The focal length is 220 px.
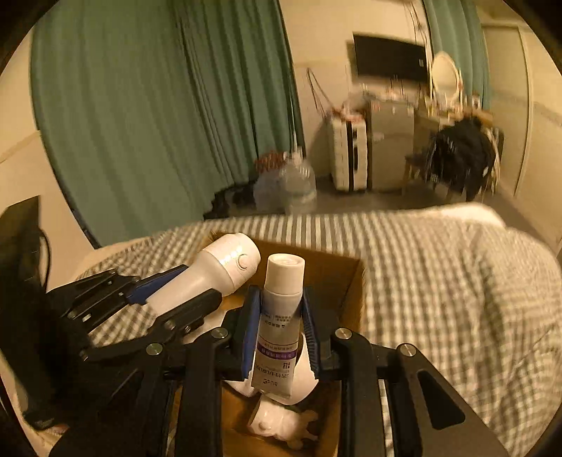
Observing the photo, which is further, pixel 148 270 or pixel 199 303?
pixel 148 270

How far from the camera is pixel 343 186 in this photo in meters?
1.71

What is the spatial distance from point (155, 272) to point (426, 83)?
2.42m

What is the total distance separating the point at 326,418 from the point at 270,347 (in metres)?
0.13

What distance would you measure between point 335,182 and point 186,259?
157.0 centimetres

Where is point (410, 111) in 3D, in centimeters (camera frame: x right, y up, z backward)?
(102.6, 99.7, -128.6)

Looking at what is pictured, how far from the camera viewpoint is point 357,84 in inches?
58.63

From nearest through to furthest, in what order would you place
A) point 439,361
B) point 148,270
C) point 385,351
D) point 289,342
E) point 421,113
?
point 385,351 → point 289,342 → point 439,361 → point 148,270 → point 421,113

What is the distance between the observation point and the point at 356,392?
0.05 metres

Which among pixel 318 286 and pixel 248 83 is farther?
pixel 248 83

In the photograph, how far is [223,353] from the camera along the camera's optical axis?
7.2cm

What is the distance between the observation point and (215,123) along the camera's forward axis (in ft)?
5.93

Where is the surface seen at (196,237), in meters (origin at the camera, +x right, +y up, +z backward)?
(-0.183, -0.001, -0.448)

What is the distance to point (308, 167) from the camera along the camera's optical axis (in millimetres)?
1486

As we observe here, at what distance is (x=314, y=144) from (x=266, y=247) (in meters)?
1.91

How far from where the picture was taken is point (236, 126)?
1885mm

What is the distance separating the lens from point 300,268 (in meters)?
0.11

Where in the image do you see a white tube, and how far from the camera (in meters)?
(279, 323), 0.112 meters

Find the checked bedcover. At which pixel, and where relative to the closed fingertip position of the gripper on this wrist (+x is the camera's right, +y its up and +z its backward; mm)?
(439, 281), offset (242, -32, -134)

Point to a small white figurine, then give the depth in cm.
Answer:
[281,422], 15.3 cm
